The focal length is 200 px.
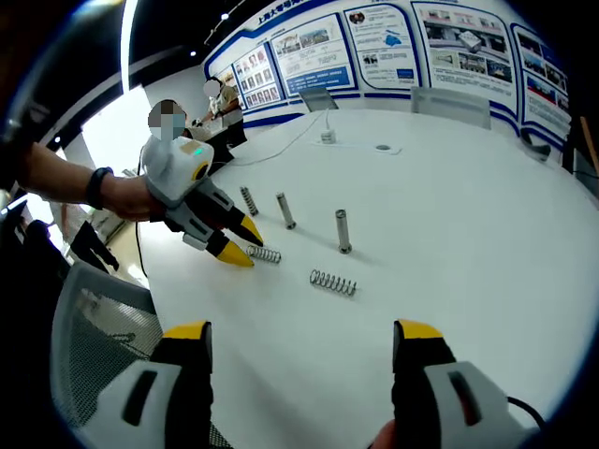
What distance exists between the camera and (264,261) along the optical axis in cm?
25.7

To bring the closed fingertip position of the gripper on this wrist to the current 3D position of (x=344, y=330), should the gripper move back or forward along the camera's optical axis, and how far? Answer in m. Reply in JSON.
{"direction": "forward", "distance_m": 0.041}

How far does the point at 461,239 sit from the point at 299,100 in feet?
9.556

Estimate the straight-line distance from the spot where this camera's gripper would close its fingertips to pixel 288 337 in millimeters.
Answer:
66

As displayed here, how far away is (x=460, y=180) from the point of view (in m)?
0.283

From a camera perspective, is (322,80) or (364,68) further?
(322,80)

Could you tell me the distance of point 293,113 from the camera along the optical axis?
2617 mm

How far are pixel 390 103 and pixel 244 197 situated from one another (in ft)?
7.041

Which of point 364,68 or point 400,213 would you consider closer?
point 400,213

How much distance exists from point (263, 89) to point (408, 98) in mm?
2278

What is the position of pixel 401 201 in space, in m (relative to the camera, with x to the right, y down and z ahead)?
(0.155, -0.048, 0.281)

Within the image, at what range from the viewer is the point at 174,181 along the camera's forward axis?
163mm

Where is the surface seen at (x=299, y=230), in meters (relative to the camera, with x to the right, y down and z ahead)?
(-0.006, -0.002, 0.287)

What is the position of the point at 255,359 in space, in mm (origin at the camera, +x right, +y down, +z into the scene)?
(-48, 126, 161)

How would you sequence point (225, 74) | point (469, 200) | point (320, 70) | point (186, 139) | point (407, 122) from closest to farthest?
point (186, 139) → point (469, 200) → point (407, 122) → point (320, 70) → point (225, 74)

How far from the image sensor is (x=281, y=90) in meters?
2.406

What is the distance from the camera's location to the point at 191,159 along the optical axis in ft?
0.535

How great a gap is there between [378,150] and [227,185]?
15.92 inches

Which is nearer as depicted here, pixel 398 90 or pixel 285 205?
pixel 285 205

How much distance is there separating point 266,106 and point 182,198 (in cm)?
339.8

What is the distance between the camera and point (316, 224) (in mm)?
289

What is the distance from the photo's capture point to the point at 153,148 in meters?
0.137

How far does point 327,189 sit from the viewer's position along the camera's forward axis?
0.353m

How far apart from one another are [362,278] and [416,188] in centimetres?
20.3

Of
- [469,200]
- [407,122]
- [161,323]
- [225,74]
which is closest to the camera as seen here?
[161,323]

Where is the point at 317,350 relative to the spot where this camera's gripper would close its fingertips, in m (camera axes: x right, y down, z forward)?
(0.009, 0.047, 0.032)

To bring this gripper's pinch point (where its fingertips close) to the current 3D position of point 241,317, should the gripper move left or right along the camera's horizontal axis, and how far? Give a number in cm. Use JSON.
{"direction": "left", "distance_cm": 7.5}
